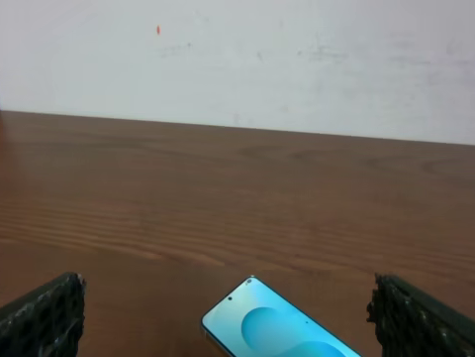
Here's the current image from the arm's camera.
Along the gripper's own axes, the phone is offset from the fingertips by 2 cm to the right, 15 cm down and 11 cm forward.
